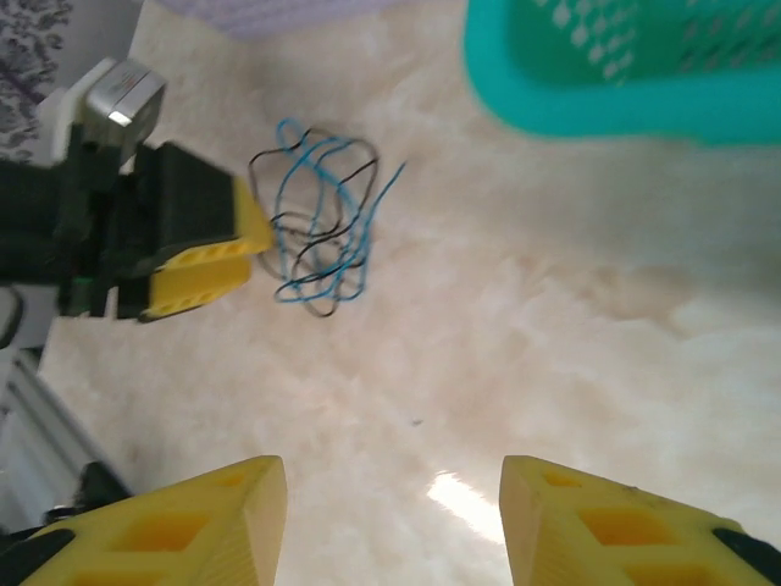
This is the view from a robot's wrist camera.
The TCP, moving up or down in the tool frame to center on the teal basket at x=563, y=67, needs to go 7 cm up.
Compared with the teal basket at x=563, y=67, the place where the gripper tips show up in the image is lower.
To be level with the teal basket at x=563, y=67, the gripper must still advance 10 cm.
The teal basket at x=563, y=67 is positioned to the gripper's right.
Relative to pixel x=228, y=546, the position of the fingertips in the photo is higher.
